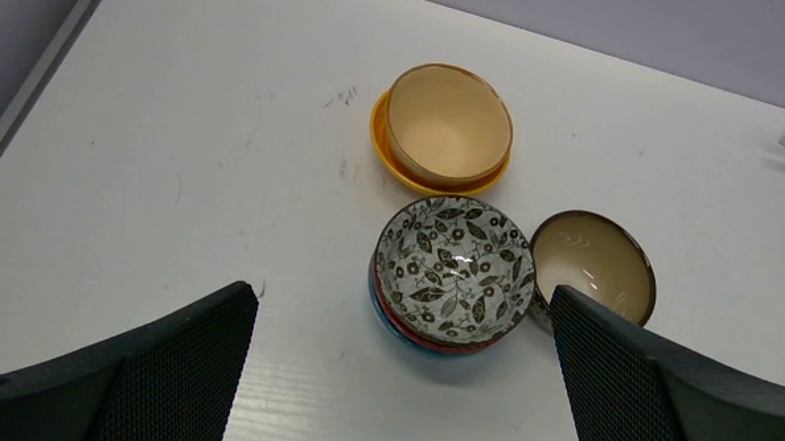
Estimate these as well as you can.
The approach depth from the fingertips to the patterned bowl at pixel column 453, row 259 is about 0.168 m.
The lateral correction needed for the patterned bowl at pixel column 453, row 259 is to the right.
